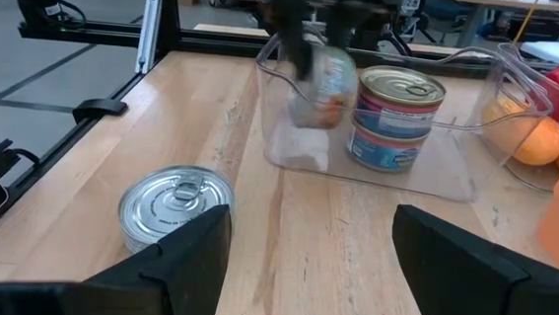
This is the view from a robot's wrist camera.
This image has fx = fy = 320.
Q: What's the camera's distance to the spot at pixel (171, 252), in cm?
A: 7.0 cm
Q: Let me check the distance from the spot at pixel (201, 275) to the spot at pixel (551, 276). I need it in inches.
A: 2.8 in
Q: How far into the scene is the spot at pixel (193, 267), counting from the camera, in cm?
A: 7.2 cm
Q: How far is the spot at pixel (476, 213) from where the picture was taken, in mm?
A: 317 mm
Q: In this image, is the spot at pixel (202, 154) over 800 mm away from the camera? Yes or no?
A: no
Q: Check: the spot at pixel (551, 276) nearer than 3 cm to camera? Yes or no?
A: no
